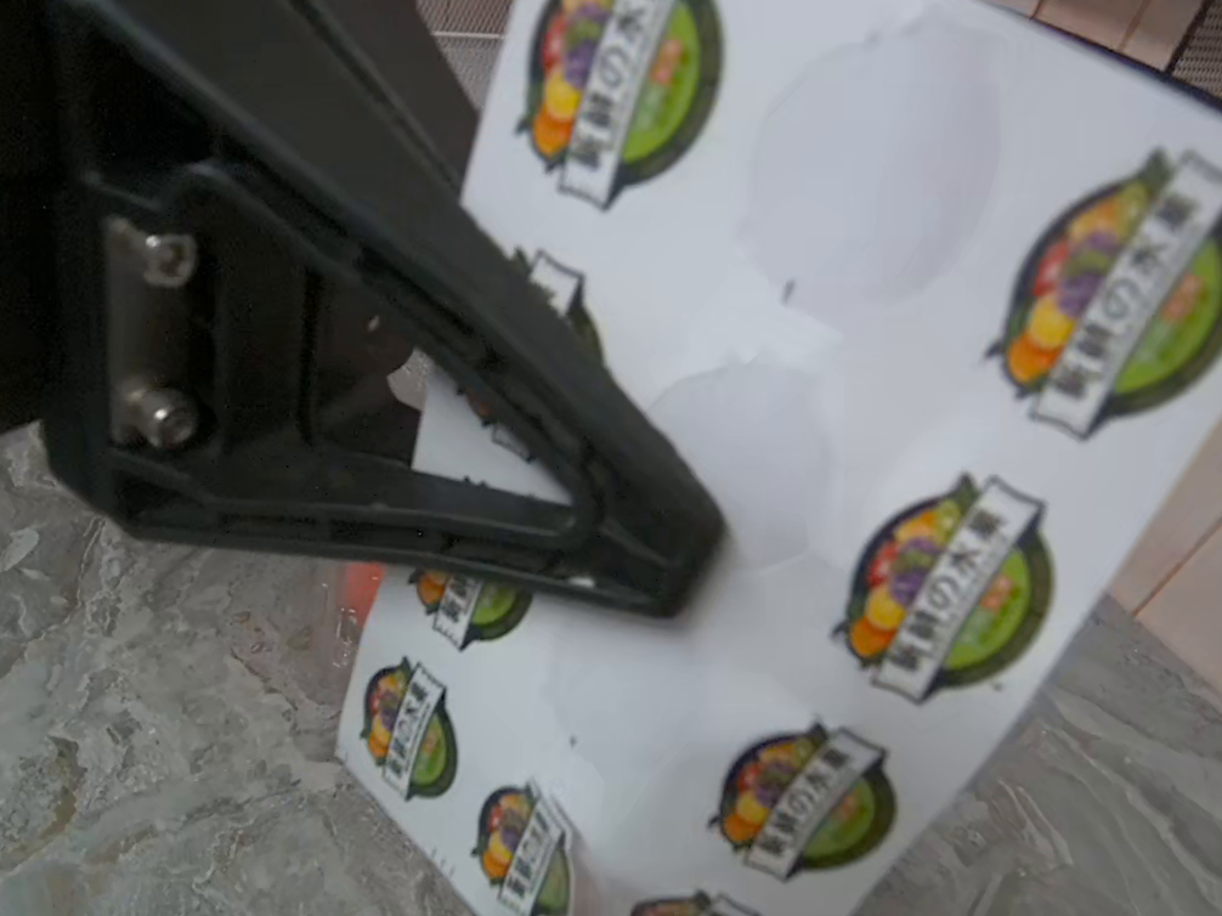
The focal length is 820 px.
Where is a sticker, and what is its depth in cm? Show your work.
Position in the image: (955, 576)
Endpoints: (858, 661), (1036, 526)
Apparent span = √((1036 − 858)² + (661 − 526)²) = 223 px
Real span ≈ 2.3 cm
Depth = focal length × real span ÷ apparent span = 820 × 2.3 ÷ 223 = 8.5 cm
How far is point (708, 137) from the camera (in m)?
0.08
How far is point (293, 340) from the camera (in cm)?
10.5
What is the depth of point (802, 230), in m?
0.08
